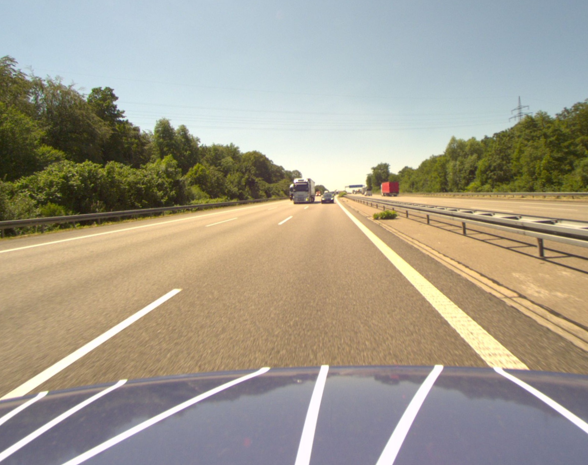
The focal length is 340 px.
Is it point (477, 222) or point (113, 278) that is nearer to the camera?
point (113, 278)

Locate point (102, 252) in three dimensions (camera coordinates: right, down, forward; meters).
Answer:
(-5.88, 0.55, 11.23)

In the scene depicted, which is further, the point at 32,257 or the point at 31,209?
the point at 31,209

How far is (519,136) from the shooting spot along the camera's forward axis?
48544mm

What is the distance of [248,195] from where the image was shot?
2743 inches

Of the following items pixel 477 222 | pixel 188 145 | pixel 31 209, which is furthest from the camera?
pixel 188 145

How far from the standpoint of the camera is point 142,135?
7717cm

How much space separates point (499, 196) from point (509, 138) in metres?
14.0

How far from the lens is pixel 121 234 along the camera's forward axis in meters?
16.3

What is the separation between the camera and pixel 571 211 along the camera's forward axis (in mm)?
17820

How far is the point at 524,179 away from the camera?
40033 mm

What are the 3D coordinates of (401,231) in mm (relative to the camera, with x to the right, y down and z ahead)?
(4286, -48, 13059)

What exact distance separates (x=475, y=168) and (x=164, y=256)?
195 ft

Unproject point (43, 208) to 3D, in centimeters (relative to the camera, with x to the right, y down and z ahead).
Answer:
(-1621, -175, 2364)

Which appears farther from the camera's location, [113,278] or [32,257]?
[32,257]

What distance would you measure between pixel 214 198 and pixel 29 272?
44.2 m

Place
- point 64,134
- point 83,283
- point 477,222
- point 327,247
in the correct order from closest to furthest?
point 83,283 → point 477,222 → point 327,247 → point 64,134

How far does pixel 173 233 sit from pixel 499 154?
5405 centimetres

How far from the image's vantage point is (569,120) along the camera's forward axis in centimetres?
5107

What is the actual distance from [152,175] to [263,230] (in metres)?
26.5

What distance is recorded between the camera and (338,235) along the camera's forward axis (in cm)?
1274

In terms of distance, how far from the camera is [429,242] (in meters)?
10.1

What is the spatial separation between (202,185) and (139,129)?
40.8 m
